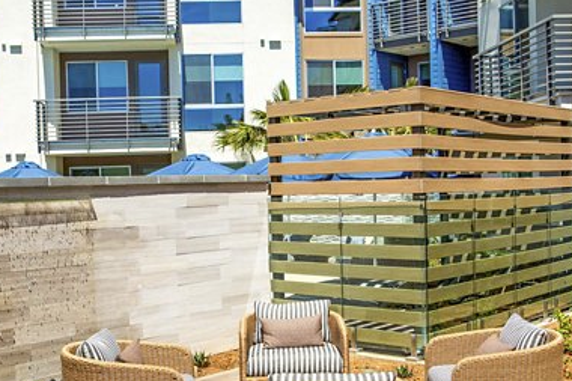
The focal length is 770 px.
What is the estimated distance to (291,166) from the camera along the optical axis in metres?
9.39

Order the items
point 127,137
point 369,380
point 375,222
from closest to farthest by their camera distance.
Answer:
1. point 369,380
2. point 375,222
3. point 127,137

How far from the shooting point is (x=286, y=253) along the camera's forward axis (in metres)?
9.39

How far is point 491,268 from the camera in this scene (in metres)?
9.20

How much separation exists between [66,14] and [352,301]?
15.9m

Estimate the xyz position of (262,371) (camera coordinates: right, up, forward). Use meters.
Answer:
(-0.20, -1.58, 6.62)

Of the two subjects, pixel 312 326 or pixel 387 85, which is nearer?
pixel 312 326

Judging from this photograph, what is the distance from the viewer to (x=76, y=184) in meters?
7.83

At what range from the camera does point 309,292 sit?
9.15 m

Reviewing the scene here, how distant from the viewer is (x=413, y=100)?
26.8ft

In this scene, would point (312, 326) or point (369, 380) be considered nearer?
point (369, 380)

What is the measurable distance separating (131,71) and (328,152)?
49.2 ft

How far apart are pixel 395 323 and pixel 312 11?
1703cm

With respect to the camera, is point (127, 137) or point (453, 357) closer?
point (453, 357)

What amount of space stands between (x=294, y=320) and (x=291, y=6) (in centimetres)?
1625

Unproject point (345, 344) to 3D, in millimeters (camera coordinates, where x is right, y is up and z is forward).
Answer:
(545, -1409, 6995)

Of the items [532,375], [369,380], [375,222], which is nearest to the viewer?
[369,380]

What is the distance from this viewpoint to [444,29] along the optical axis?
77.8ft

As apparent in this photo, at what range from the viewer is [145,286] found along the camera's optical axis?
8490mm

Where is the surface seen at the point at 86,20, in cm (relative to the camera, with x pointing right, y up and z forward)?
(-563, 480, 2164)

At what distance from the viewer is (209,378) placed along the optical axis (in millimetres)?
8102

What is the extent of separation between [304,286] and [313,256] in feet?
1.25

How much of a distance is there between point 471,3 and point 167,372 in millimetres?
20625
